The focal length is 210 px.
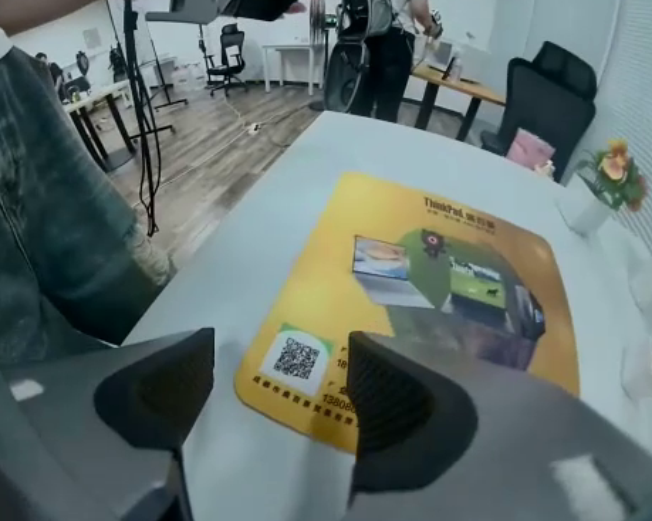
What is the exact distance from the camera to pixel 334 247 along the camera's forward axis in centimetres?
18.1

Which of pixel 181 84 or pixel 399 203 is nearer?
pixel 399 203

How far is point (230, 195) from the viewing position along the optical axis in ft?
4.10

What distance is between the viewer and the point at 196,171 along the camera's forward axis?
137.2 centimetres

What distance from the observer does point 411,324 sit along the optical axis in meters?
0.15

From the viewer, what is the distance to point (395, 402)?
0.07 m

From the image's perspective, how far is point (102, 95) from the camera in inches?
34.75

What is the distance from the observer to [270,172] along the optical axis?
0.23 metres

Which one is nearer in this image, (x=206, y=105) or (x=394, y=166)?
(x=394, y=166)

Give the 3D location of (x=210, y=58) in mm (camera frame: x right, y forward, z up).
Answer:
(-1847, 2389, 3457)

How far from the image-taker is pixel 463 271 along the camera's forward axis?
181mm

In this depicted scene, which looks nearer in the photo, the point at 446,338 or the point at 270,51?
the point at 446,338

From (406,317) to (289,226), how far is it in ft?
0.39

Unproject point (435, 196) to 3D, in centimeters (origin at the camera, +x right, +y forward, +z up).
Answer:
(12.9, 23.8, 7.0)

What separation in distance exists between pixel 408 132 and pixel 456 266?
0.28 m

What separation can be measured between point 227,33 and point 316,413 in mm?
4186

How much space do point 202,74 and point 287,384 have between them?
4.84 meters

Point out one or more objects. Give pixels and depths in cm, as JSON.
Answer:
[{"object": "mat", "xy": [442, 284], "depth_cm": 17.2}]
